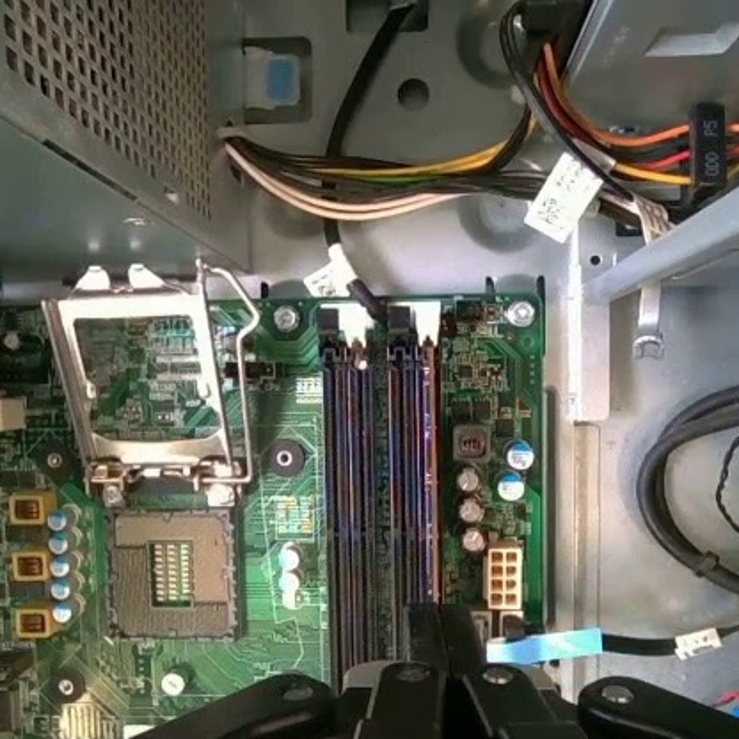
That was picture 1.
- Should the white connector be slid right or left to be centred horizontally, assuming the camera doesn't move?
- Left.
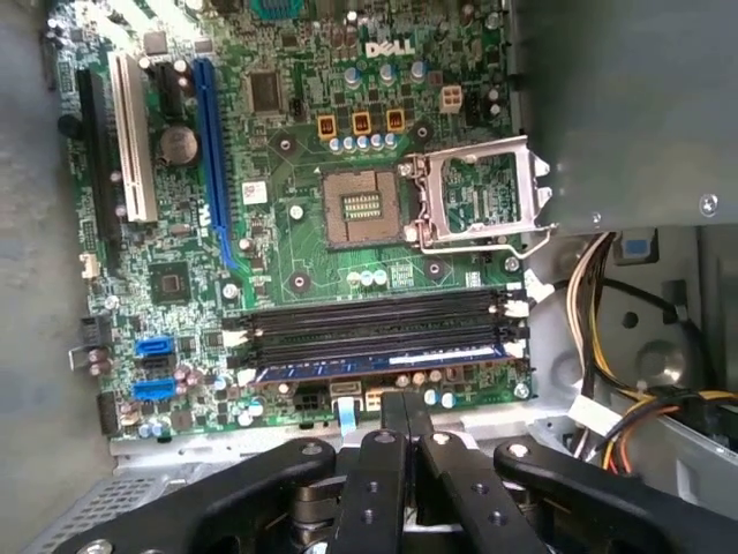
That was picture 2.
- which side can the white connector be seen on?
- Left.
